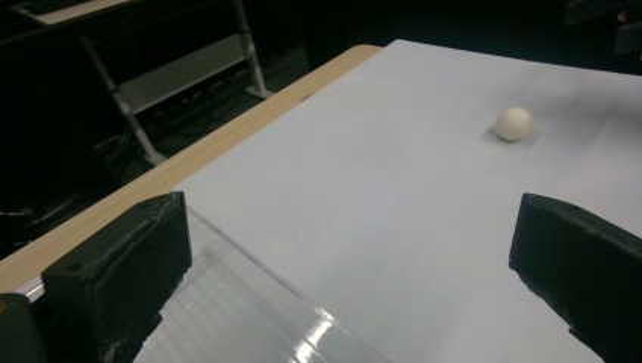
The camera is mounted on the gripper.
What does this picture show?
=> A small off-white ball rests on a white-covered table, with a clear plastic object in the foreground and dark gripper fingers at the left and right edges.
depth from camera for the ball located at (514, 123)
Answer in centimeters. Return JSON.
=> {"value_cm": 38.4}
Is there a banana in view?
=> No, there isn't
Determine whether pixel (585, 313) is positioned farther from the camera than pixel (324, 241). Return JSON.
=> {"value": false}
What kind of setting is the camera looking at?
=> A white-topped table in a dim room
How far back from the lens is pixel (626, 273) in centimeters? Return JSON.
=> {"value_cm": 5.8}
